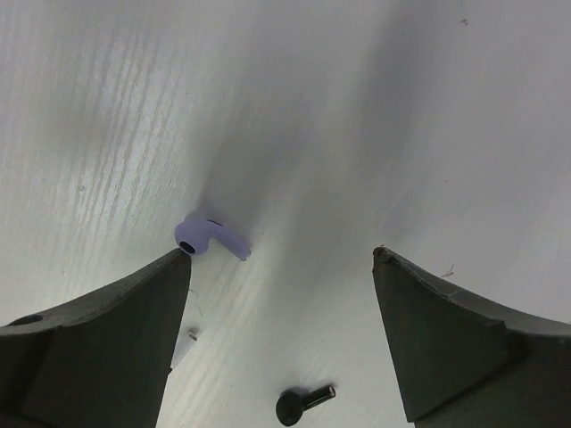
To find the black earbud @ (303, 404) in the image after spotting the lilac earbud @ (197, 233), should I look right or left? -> right
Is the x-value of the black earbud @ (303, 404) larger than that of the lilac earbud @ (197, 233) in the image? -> yes
